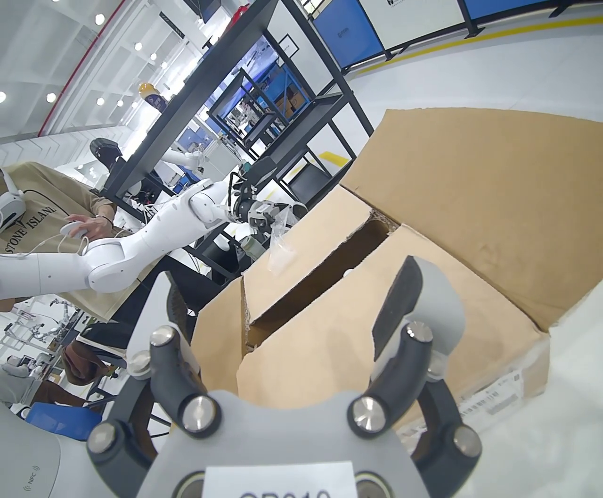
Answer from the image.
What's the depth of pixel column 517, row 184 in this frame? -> Approx. 5.8 in
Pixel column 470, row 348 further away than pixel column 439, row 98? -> No
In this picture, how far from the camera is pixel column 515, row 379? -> Approx. 5.3 in
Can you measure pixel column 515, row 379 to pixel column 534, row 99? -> Approx. 65.8 in
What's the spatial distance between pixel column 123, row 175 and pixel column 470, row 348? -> Approx. 35.2 in
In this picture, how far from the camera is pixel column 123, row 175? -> Approx. 27.1 in
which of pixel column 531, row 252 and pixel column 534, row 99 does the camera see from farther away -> Pixel column 534, row 99
